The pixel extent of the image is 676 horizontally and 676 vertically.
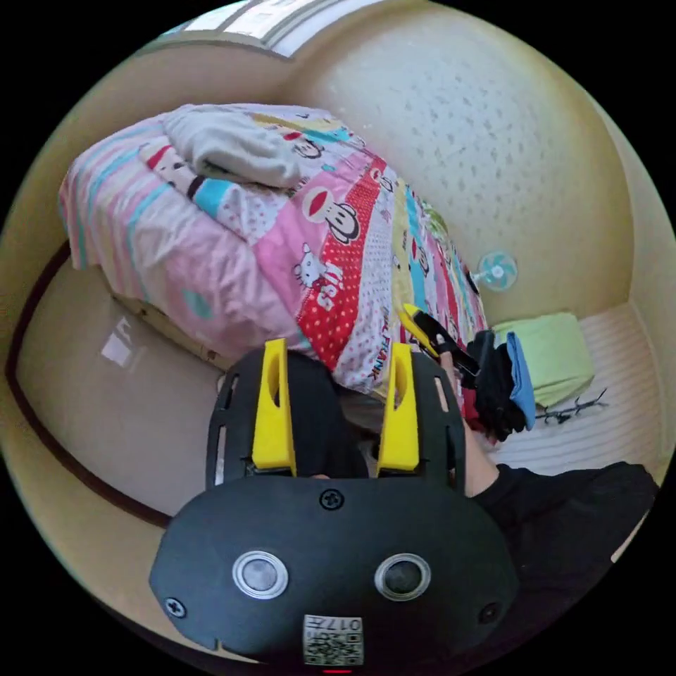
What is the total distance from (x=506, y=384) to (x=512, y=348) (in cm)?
13.1

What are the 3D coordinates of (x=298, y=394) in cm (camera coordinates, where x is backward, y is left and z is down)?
(-27.0, 5.8, 6.9)

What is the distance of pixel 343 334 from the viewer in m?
0.326

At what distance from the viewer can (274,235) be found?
0.875ft

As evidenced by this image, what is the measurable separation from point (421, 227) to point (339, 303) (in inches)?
36.24

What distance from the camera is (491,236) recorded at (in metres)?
1.200

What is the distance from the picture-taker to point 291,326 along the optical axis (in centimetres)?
28.4

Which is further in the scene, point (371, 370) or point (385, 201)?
point (385, 201)

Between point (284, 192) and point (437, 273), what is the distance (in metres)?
0.751

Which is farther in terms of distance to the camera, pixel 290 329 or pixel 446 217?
pixel 446 217

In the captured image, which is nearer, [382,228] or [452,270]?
[382,228]

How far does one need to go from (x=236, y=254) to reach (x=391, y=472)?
0.966 ft

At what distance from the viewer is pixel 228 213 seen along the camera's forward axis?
225mm

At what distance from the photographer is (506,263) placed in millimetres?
1124

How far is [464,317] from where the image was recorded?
0.907 m

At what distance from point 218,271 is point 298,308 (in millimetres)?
126

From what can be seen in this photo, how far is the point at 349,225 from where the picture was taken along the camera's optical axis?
0.430 metres

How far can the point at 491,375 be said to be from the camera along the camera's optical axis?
1.808 ft

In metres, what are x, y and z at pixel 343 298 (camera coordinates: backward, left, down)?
(-0.335, -0.005, -0.079)

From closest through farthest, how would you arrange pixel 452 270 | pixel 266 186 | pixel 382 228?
1. pixel 266 186
2. pixel 382 228
3. pixel 452 270

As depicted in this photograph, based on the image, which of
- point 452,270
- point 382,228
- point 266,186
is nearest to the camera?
point 266,186

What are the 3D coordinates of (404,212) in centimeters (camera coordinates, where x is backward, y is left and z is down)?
(-79.7, -30.7, -63.6)

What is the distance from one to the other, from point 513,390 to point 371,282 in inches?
21.62
